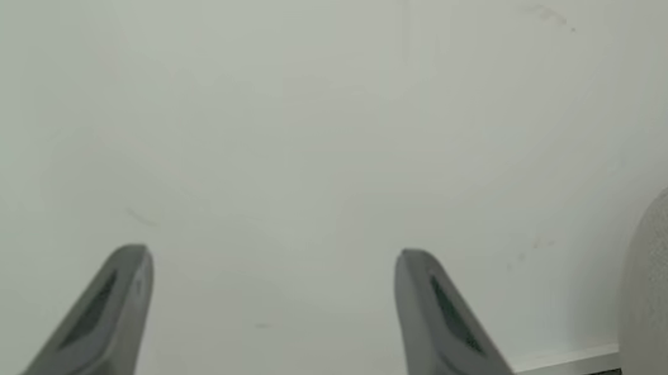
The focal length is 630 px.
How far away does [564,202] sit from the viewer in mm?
605

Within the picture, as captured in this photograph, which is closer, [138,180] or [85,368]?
[85,368]

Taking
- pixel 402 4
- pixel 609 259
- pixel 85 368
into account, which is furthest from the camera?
pixel 609 259

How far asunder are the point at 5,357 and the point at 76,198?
0.889ft

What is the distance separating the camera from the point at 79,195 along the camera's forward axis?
2.061 feet

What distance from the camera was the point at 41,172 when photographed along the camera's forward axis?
24.34 inches

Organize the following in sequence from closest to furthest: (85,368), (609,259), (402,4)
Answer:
(85,368)
(402,4)
(609,259)

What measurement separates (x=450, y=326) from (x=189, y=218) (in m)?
0.567

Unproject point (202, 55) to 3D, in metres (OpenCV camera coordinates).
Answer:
(-0.122, -0.120, 0.560)

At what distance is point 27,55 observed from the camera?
56.5 centimetres

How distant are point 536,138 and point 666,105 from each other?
0.109 m

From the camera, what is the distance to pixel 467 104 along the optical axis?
0.568m

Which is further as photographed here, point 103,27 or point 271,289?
point 271,289

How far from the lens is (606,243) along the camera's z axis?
624 mm

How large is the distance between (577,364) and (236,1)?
51.3cm

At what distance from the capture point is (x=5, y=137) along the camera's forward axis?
0.604 meters

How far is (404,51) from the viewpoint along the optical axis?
550mm

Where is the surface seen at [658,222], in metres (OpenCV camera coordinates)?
(0.222, 0.025, 0.443)

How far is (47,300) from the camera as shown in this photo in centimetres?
69.0

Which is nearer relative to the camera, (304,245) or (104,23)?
(104,23)

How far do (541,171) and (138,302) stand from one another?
1.783 ft

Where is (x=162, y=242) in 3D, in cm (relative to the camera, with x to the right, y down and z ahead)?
(-18.7, 5.9, 64.8)

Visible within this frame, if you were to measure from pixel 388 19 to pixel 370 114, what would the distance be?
8.5 cm
